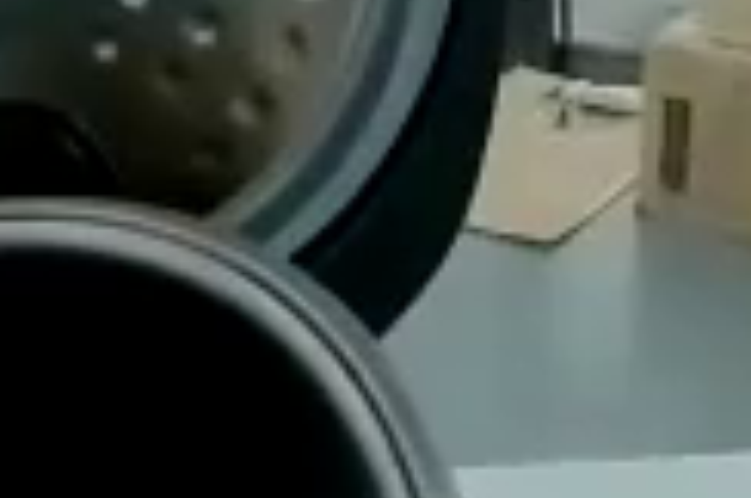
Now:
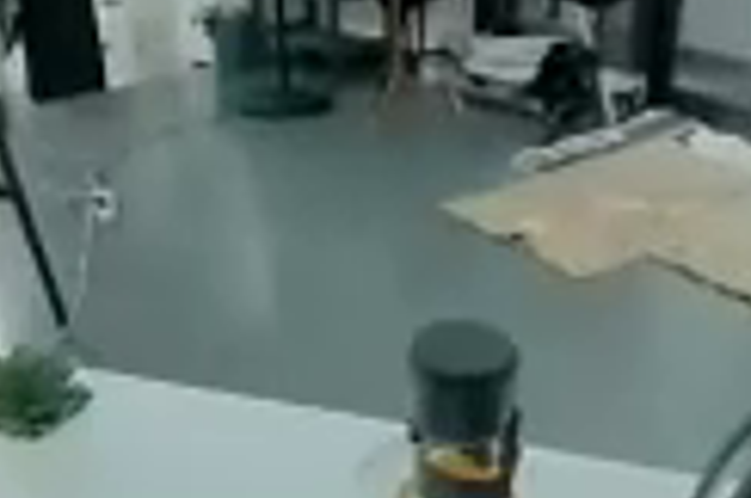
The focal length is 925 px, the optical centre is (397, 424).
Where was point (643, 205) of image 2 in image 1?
hidden
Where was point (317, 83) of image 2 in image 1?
hidden
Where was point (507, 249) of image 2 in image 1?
hidden
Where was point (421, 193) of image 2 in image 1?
hidden
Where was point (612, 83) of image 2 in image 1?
hidden
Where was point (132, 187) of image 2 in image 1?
out of view
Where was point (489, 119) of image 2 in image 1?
hidden
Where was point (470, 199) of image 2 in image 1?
hidden
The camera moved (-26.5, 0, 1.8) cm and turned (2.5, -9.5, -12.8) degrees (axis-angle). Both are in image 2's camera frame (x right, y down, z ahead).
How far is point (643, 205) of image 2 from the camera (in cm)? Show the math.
In image 1: hidden, so can't triangulate
Depth ≈ 279.4 cm
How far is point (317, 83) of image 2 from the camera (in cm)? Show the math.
In image 1: hidden, so can't triangulate
Depth ≈ 389.5 cm
